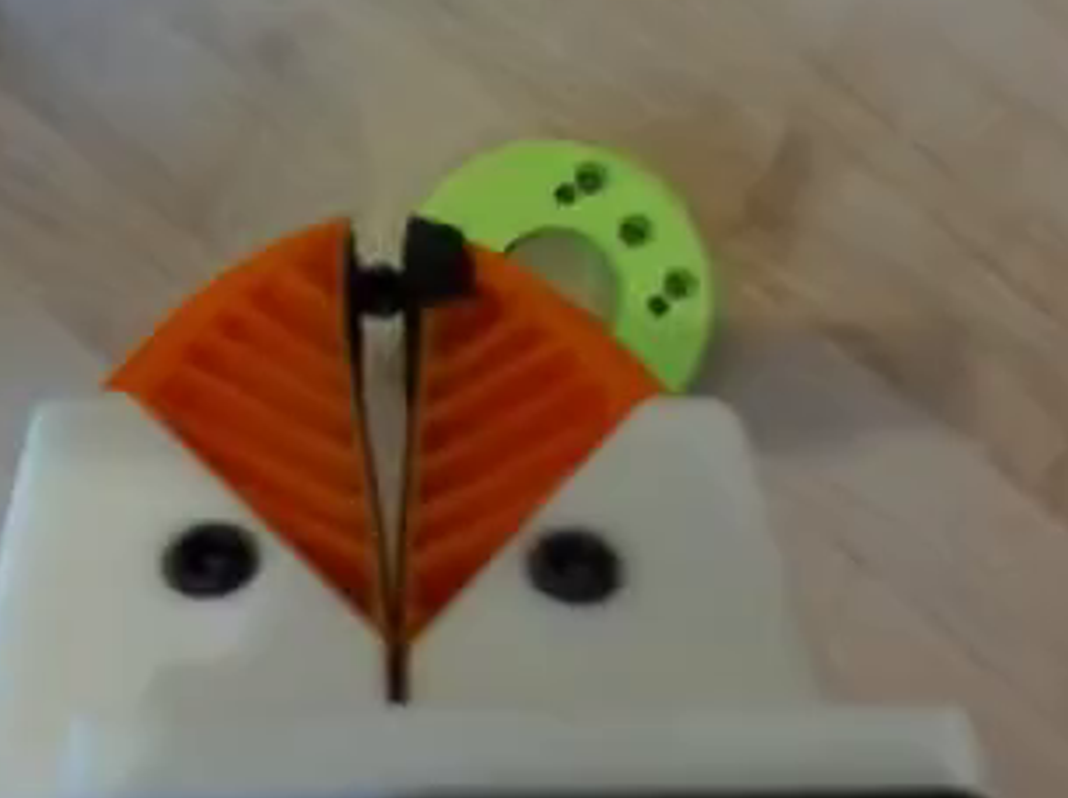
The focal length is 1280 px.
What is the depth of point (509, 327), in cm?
17.3
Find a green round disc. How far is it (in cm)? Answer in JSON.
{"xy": [541, 183], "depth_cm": 36.1}
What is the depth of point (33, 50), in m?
0.388
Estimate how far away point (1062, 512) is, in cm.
36.7
